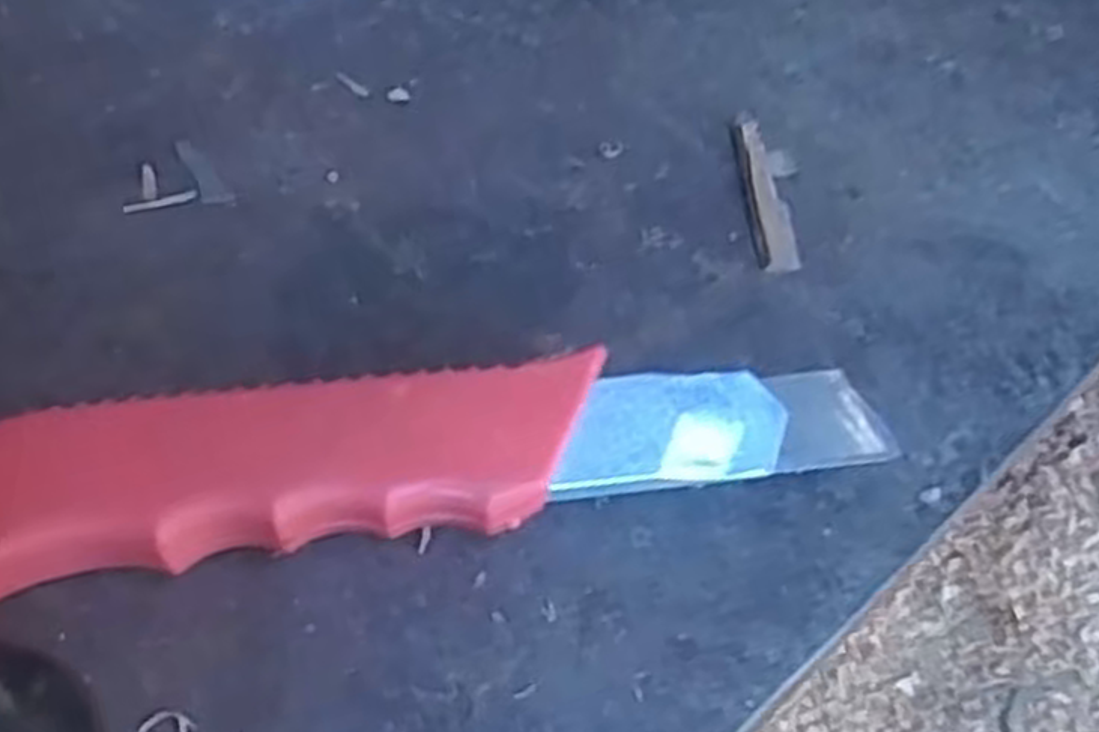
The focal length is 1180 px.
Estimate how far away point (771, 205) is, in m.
0.232
